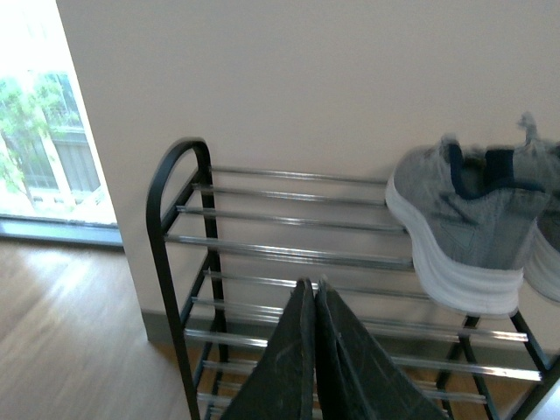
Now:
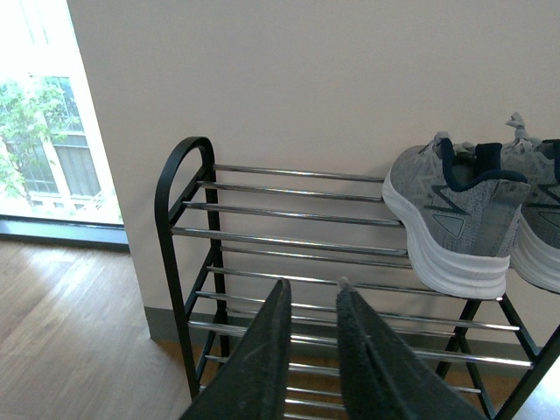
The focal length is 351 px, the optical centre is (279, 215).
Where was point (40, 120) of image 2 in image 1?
[39, 115]
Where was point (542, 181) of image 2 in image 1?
[556, 186]
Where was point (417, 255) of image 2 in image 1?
[423, 266]
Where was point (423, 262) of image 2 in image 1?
[429, 274]
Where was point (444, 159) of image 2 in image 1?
[452, 165]
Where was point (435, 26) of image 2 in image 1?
[441, 21]
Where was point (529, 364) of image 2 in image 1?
[539, 378]
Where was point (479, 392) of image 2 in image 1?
[484, 398]
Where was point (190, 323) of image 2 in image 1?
[185, 331]
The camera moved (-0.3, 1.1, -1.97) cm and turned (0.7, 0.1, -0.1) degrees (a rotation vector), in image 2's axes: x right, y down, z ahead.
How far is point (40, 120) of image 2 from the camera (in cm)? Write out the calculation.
In image 1: (39, 115)
Lens distortion: small
Corrected for the turn = (39, 115) rotated by (-0.7, -0.1, 0.1) degrees = (39, 119)
Disparity in x = 39 - 40 = -1 px, too small to triangulate
Depth by eye: about 119.5 cm
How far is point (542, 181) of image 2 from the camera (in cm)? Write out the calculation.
In image 1: (556, 186)
Lens distortion: small
Corrected for the turn = (556, 186) rotated by (-0.7, -0.1, 0.1) degrees = (555, 191)
Disparity in x = 555 - 542 = 13 px
Pixels from centre = 555 - 279 = 276 px
Depth = (focal length * move right - pixels from centre * move ahead) / disparity = (351 * (-0.3) - 276 * (-1.97)) / 13 = (-105.3 - (-543.72)) / 13 = 438.42 / 13 = 33.7 cm
